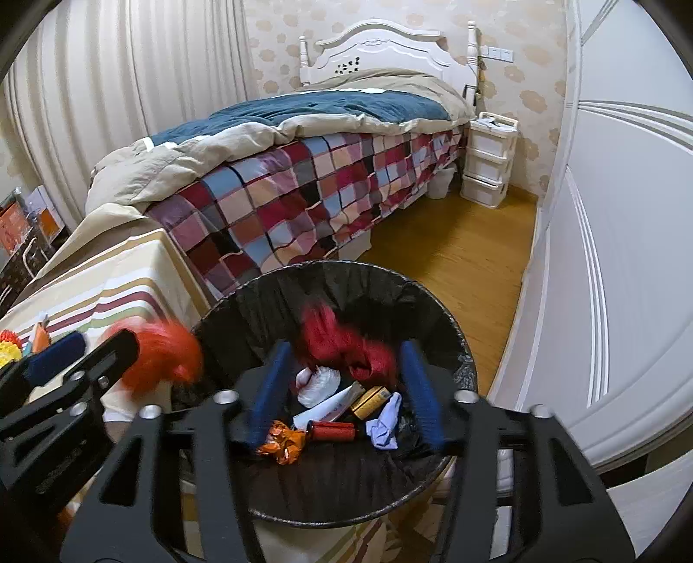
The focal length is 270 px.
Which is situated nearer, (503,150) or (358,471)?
(358,471)

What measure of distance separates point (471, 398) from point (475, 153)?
1.66 m

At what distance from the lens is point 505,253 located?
117.3 cm

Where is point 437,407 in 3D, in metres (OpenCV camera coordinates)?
(0.027, 0.038, 0.069)

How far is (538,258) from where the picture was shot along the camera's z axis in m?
0.82

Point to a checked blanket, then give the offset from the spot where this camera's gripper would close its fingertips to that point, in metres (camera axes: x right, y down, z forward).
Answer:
(302, 195), offset (-0.109, -0.242, 0.493)

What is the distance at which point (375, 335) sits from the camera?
304mm

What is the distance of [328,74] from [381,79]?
0.79 meters

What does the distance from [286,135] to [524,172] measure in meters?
1.71

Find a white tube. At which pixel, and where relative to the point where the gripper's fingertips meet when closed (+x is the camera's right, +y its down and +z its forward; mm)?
[328,407], offset (-22, 110, 152)

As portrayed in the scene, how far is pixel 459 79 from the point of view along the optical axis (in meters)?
1.29

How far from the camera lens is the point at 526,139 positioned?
131.2cm

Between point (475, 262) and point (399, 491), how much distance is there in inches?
45.93

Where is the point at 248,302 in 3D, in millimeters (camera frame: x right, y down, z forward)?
(-113, 26, 291)

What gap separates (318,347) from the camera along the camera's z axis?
11.88 inches

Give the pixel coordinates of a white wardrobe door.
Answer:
[614, 259]

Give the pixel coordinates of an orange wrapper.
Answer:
(282, 441)

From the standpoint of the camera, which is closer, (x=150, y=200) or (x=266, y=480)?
(x=266, y=480)

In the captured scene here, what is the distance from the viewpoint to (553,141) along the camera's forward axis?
118.7 centimetres

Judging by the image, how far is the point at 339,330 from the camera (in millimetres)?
305

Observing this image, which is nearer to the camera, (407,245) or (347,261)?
(347,261)

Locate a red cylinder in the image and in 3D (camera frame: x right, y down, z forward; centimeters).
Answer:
[331,431], at (-1.8, 16.5, 25.8)

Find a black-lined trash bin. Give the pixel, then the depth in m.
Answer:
[433,312], 0.252 m
